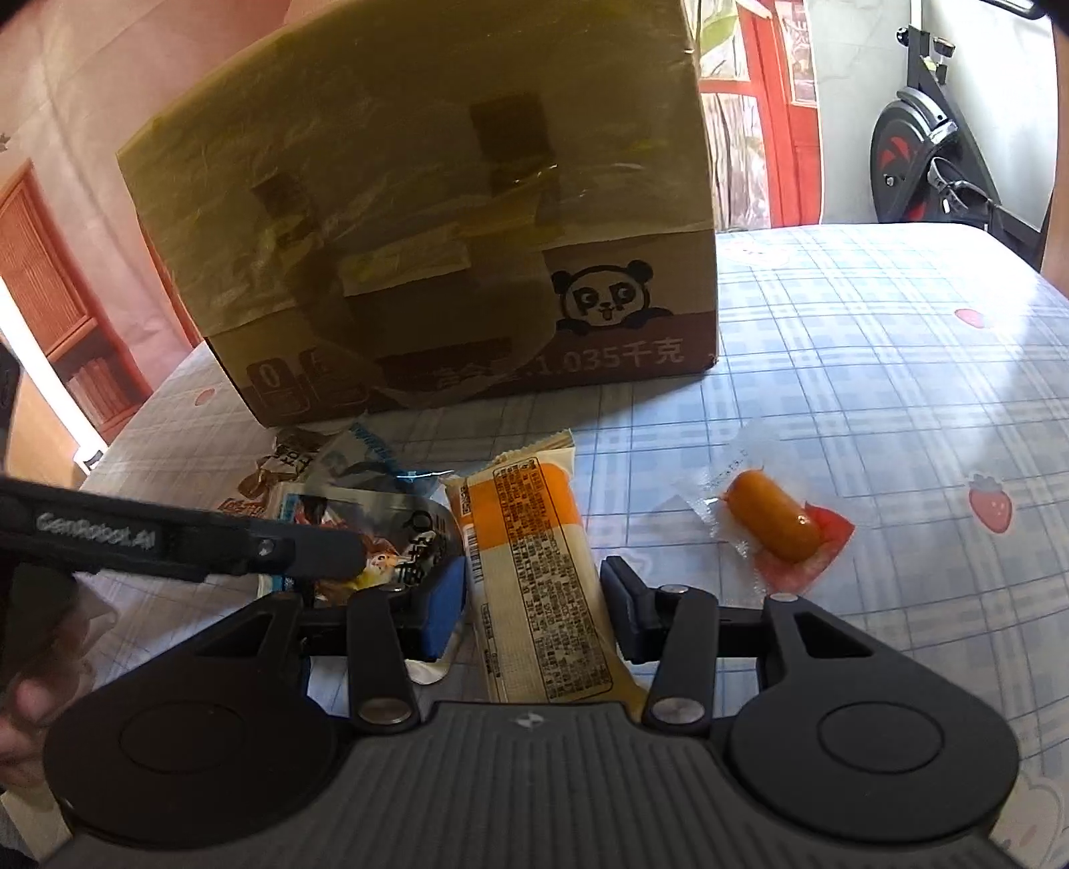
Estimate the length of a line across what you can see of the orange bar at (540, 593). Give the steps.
True size ≈ 3.3 cm
Endpoints: (478, 612), (598, 576)
Size in pixels = √((598 - 478)² + (612 - 576)²) = 125 px
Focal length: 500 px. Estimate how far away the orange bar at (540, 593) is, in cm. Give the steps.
Depth = focal length × true size / size in pixels = 500 × 3.3 / 125 = 13.2 cm
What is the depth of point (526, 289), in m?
0.220
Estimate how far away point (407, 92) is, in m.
0.161
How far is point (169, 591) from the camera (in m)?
0.227
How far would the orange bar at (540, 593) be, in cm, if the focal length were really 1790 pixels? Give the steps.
Depth = focal length × true size / size in pixels = 1790 × 3.3 / 125 = 47.3 cm
